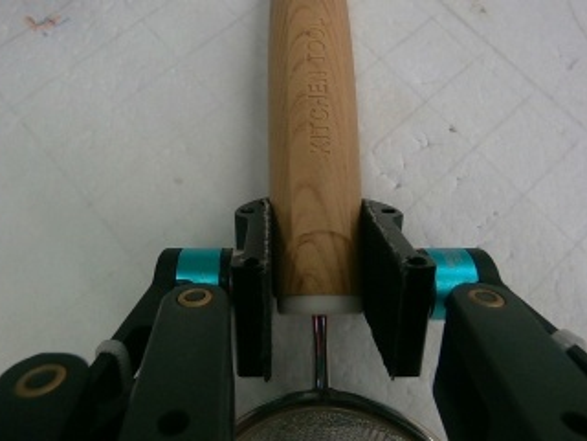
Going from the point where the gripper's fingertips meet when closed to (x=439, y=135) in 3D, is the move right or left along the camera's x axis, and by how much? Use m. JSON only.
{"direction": "right", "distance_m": 0.041}

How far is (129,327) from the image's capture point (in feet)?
0.22

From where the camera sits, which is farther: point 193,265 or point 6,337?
point 6,337

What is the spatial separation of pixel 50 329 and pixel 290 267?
0.07 metres

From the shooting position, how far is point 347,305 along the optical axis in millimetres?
86

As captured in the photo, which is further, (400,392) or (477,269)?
(400,392)

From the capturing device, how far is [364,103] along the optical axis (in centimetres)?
12.2

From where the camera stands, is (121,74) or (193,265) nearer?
(193,265)

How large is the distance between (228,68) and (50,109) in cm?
5.4

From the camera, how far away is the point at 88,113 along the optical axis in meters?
0.11

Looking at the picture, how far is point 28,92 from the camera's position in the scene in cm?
11.4

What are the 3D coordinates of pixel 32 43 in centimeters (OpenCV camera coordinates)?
(-8.1, -5.5, 11.8)

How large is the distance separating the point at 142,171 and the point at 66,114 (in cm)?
2.9

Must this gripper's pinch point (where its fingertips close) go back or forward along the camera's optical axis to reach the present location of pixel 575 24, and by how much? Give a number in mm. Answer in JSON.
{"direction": "forward", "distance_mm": 22}

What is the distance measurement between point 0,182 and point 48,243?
2.3 cm

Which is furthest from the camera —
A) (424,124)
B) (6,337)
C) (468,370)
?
(424,124)

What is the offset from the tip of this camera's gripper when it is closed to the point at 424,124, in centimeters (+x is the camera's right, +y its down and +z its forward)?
(3.6, -3.5, 0.9)

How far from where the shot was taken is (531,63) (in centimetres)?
13.0

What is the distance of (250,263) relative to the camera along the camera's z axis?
0.233 ft

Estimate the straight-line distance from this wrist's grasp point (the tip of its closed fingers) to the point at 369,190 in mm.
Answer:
24

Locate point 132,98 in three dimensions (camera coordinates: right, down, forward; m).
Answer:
(-0.048, -0.037, 0.117)

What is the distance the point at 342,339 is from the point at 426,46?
9.4cm

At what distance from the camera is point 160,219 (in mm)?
109

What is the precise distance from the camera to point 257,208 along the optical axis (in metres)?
0.09

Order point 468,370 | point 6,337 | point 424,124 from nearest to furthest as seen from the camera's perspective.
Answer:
point 468,370, point 6,337, point 424,124

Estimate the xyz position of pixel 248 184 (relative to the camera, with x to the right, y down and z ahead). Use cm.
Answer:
(-1.3, -1.0, 11.3)

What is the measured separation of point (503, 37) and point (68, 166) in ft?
0.46
